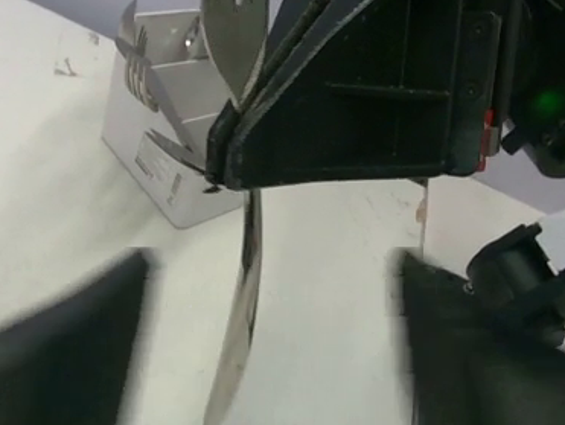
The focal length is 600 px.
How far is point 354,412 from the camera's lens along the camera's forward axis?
1.592 feet

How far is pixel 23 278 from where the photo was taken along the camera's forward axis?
18.19 inches

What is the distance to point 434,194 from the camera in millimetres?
727

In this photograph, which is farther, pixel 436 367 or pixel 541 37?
pixel 541 37

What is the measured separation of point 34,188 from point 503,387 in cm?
52.0

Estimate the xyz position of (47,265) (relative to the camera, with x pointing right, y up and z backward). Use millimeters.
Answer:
(-186, -42, -476)

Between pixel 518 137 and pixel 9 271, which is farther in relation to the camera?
pixel 9 271

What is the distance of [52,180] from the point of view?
1.764 feet

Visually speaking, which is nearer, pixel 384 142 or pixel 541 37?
pixel 384 142

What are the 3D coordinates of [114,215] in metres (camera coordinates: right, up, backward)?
(-0.150, -0.002, -0.537)

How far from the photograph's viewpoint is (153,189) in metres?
0.556

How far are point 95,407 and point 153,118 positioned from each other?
42.4 centimetres

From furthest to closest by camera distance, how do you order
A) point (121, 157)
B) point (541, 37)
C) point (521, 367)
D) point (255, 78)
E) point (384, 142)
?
point (121, 157), point (541, 37), point (384, 142), point (255, 78), point (521, 367)

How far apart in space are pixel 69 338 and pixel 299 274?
0.479 metres

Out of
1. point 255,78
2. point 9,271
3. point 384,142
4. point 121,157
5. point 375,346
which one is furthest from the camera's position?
point 121,157

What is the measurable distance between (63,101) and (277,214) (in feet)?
0.822

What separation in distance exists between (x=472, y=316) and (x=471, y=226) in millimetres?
644

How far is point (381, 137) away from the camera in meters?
0.171

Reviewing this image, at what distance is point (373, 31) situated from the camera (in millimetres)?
160

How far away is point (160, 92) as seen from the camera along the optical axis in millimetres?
463

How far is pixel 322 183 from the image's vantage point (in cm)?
67.4

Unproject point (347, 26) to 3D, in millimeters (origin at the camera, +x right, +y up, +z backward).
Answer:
(17, 47, -149)

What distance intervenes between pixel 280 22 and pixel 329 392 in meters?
0.389
